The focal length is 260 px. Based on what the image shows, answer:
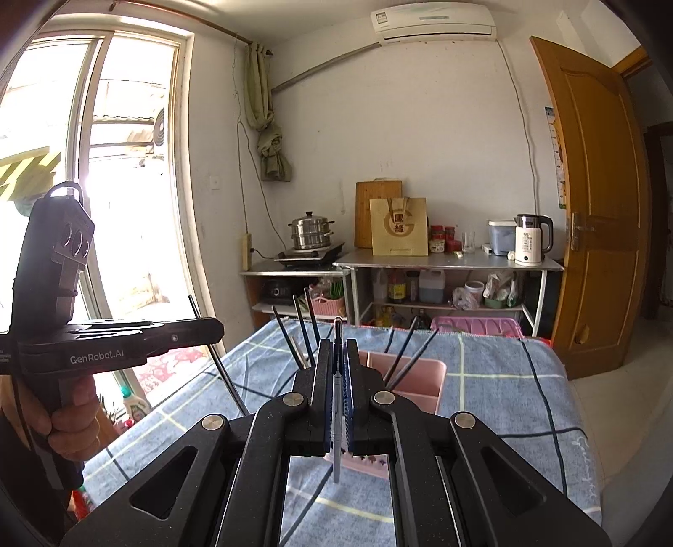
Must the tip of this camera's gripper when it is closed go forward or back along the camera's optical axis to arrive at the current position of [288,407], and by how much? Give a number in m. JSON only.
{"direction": "back", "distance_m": 0.056}

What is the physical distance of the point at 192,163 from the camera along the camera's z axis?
1188 mm

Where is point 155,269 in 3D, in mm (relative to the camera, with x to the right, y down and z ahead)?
(-2660, -199, 3184)

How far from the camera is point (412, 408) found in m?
0.072

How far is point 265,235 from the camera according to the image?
5.829ft

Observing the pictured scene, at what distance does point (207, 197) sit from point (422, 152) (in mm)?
1326

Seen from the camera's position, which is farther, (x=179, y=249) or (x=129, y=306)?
(x=129, y=306)

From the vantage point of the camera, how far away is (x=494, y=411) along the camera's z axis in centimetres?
32.4

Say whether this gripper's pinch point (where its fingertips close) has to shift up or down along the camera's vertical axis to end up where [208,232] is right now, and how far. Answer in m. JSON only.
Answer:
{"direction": "up", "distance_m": 0.327}

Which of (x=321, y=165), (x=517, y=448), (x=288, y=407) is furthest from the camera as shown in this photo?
(x=321, y=165)

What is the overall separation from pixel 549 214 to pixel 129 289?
15.614ft

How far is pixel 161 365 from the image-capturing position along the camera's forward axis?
66.15 inches

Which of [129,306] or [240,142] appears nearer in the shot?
[240,142]

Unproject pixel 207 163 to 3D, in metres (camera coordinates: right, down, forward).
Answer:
(-0.745, -0.699, 1.275)

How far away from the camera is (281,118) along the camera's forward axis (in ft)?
5.460

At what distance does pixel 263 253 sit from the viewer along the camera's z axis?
177.0cm

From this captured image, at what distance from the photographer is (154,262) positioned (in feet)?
10.307

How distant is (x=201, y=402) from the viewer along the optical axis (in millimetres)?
429

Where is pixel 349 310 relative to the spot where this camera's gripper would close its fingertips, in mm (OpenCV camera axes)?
(81, 118, 1285)

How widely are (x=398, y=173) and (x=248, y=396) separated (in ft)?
4.972

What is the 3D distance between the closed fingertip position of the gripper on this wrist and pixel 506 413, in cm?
37.4

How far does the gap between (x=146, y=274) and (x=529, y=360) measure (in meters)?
4.312

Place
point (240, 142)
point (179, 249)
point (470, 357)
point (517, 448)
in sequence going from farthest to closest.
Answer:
point (240, 142) > point (179, 249) > point (470, 357) > point (517, 448)

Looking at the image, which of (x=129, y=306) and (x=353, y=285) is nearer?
(x=353, y=285)

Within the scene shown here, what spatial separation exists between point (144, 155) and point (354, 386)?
361.1 centimetres

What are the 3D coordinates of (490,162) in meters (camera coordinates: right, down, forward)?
(0.952, -0.734, 1.247)

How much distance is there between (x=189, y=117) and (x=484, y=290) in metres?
2.019
